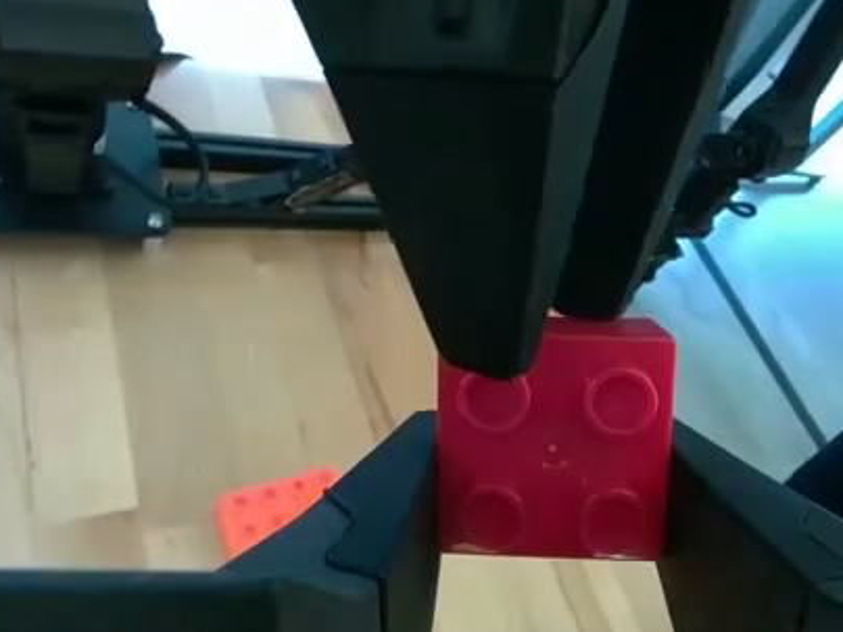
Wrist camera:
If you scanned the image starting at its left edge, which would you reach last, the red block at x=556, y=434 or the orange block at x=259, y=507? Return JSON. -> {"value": "the red block"}
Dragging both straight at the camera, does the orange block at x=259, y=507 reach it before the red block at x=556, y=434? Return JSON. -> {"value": "no"}
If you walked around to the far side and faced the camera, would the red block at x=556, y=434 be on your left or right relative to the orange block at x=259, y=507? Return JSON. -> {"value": "left"}
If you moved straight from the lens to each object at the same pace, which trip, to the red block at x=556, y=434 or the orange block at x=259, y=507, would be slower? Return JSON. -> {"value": "the orange block"}
